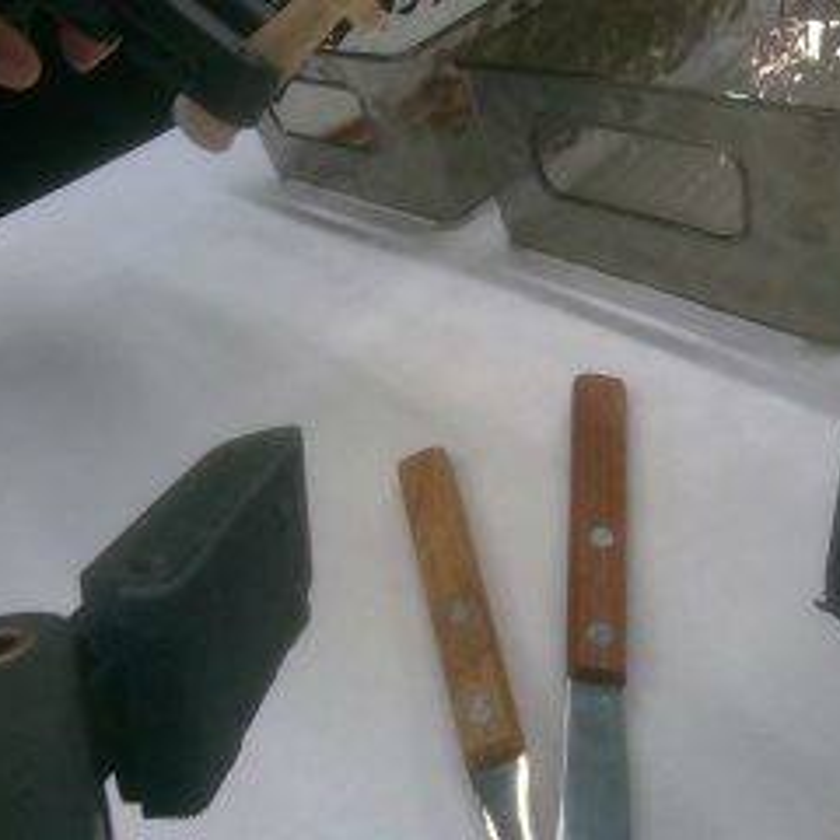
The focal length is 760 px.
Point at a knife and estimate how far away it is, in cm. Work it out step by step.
Location: (481, 708)
Edge pixels: (441, 653), (495, 639)
Size in the image = √((495 - 441)² + (653 - 639)²) = 56 px
Actual size ≈ 1.3 cm
Depth = focal length · actual size / size in the image = 760 · 1.3 / 56 = 17.6 cm
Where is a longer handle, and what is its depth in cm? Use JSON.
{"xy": [600, 428], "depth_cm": 21.9}
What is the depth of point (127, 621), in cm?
6.2
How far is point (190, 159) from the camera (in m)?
0.47
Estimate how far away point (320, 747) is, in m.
0.18
